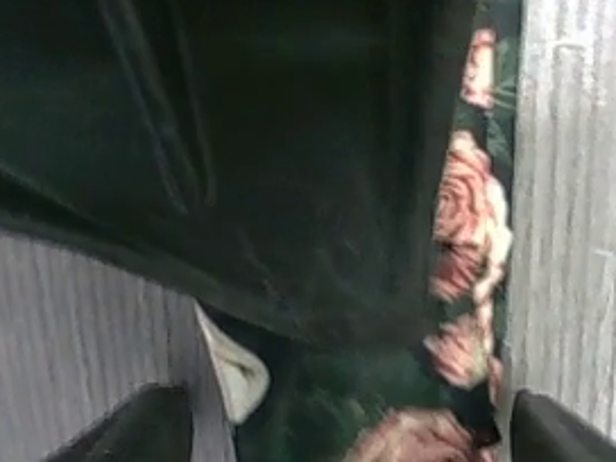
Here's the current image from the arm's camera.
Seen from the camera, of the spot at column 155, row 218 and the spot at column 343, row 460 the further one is the spot at column 343, row 460.
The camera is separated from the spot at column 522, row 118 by 137 mm.
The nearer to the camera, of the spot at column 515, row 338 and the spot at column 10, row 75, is the spot at column 10, row 75.
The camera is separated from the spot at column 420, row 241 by 95 mm.
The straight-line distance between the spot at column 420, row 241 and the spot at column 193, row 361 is 68 mm.
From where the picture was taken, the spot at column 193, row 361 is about 151 mm away.
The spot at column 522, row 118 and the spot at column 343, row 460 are 59 mm apart.
